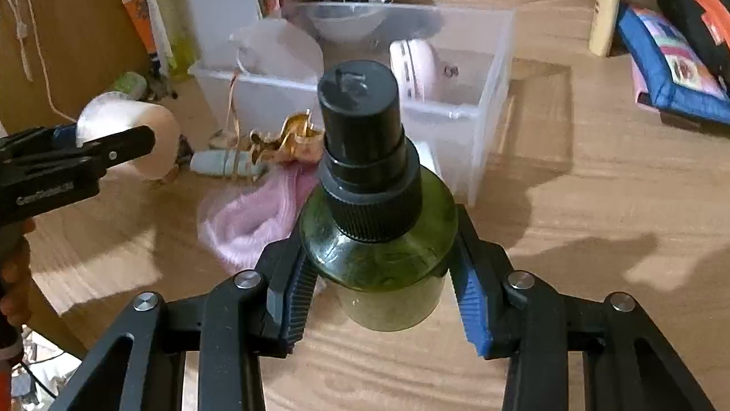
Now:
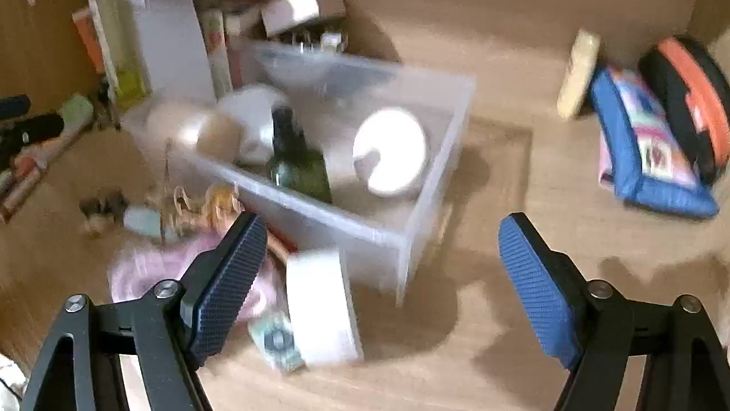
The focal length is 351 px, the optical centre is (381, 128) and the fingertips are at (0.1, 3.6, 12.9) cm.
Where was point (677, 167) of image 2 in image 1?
[704, 80]
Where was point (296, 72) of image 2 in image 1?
[350, 25]
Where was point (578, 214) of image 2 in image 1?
[622, 128]
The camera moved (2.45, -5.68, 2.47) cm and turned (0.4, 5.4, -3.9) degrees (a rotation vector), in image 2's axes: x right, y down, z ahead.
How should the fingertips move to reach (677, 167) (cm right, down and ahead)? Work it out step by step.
Same point in image 1: (704, 80)
Lens distortion: too large to triangulate
Depth ≈ 21.6 cm
Right of the camera ≈ 25.0 cm
Down from the camera ≈ 3.3 cm
From the fingertips = (right, down, depth) - fingertips = (25.0, 3.3, 21.6) - (0.1, 3.6, 12.9) = (24.9, -0.3, 8.7) cm
Between the fingers? no
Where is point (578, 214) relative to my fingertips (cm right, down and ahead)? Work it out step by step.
Same point in image 1: (622, 128)
Lens distortion: too large to triangulate
Depth ≈ 25.7 cm
Right of the camera ≈ 16.6 cm
Down from the camera ≈ 7.3 cm
From the fingertips = (right, down, depth) - fingertips = (16.6, 7.3, 25.7) - (0.1, 3.6, 12.9) = (16.5, 3.7, 12.8) cm
Between the fingers? no
